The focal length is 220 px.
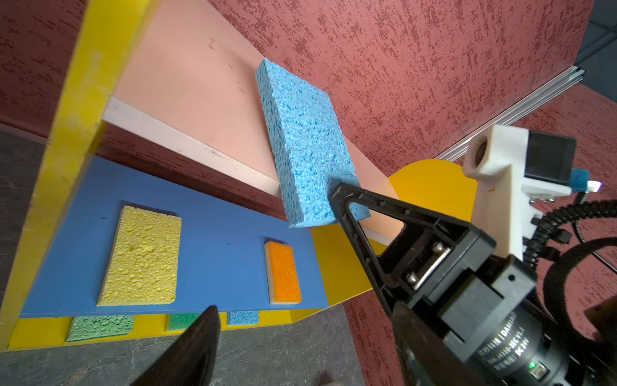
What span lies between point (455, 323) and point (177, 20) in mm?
245

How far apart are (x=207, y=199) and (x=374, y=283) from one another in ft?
1.240

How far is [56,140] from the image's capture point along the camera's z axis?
0.091 metres

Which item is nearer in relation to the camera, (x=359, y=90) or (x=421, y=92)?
(x=359, y=90)

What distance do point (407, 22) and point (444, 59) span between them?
14.2 centimetres

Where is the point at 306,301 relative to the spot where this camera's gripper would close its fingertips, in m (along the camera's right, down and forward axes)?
(0.001, 0.177, 0.389)

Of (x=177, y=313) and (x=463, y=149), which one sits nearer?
(x=177, y=313)

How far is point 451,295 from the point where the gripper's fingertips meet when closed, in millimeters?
78

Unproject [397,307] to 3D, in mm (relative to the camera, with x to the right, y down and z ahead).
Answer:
(38, 45, 90)

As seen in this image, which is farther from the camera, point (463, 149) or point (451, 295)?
point (463, 149)

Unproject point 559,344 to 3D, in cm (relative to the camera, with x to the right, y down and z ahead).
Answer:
(14.0, 7.9, 12.0)

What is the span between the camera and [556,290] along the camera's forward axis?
0.129 m

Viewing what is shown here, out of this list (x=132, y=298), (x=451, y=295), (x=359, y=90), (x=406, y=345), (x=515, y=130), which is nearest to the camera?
(x=406, y=345)

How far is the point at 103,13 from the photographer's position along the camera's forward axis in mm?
66

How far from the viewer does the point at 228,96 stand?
15.4cm

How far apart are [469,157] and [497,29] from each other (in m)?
0.504

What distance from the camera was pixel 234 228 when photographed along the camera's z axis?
0.436 meters

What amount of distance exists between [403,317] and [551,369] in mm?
104

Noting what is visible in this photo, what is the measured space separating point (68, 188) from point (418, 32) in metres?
0.549

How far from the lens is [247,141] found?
141 millimetres

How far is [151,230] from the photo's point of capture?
1.010 feet

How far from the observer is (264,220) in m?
0.517

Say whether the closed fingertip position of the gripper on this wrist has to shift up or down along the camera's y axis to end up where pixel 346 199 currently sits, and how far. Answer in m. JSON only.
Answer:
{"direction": "up", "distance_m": 0.046}

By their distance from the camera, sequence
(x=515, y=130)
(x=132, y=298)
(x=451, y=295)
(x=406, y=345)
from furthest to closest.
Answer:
1. (x=132, y=298)
2. (x=515, y=130)
3. (x=451, y=295)
4. (x=406, y=345)

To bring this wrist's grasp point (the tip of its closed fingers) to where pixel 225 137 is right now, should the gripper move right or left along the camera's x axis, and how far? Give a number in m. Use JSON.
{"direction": "left", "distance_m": 0.046}

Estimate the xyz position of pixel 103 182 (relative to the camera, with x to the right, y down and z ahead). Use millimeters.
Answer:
(-288, -13, 309)

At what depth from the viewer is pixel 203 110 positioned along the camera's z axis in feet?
0.406
